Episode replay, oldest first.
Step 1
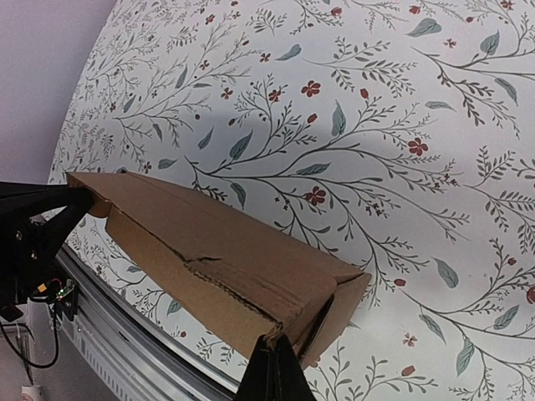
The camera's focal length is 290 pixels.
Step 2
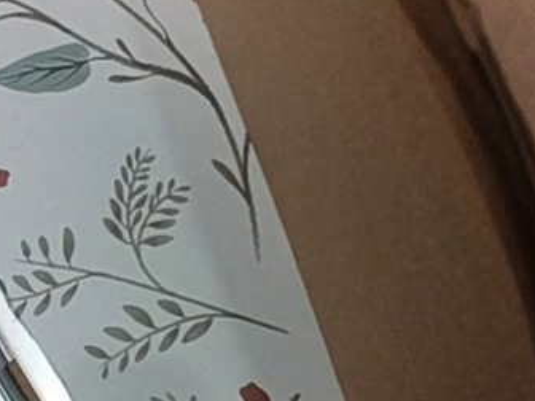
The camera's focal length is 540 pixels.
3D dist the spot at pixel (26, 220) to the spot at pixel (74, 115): 3.0 cm
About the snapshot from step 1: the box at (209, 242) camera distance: 13.5 cm
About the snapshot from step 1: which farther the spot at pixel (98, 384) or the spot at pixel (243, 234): The spot at pixel (98, 384)
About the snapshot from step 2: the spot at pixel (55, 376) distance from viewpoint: 12.0 cm
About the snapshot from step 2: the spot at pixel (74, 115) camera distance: 13.6 cm
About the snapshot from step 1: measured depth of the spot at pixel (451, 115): 18.0 cm
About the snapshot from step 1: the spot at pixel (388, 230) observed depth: 19.3 cm
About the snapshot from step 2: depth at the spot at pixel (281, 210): 12.6 cm
